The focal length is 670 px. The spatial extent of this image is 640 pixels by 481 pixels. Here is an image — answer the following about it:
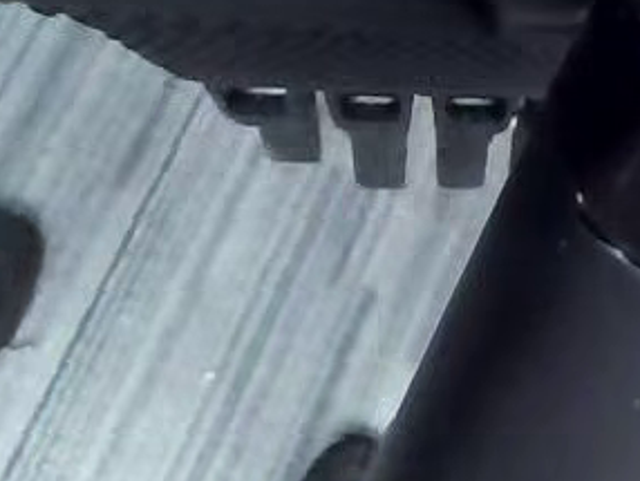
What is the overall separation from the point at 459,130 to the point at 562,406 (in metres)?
0.08

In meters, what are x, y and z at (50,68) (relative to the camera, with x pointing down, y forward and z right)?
(-0.129, 0.585, -0.198)

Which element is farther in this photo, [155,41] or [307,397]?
[307,397]

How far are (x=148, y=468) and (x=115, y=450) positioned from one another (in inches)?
1.13

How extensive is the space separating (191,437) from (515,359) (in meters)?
0.56

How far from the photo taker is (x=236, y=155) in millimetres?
603

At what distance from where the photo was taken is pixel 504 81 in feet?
0.27

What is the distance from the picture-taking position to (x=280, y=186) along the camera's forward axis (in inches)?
23.87

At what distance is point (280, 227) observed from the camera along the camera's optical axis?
0.60m

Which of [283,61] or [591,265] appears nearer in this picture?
[591,265]

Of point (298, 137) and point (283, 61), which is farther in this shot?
point (298, 137)

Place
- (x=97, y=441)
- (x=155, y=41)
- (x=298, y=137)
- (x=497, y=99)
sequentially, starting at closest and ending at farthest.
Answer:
(x=155, y=41) → (x=497, y=99) → (x=298, y=137) → (x=97, y=441)

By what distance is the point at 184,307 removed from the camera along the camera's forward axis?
58.4 centimetres

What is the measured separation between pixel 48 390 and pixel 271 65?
535mm

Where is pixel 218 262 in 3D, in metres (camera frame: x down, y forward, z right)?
(0.020, 0.591, -0.081)

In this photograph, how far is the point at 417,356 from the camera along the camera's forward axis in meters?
0.61

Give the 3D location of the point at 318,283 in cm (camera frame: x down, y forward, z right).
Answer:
(3.8, 60.4, 0.0)

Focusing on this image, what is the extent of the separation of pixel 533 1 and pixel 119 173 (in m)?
0.56

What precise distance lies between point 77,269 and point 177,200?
91 mm

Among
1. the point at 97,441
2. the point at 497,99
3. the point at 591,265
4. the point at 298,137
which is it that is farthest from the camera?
the point at 97,441

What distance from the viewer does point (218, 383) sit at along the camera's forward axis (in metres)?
0.58

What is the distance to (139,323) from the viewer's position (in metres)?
0.58

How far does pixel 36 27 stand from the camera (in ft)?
1.92
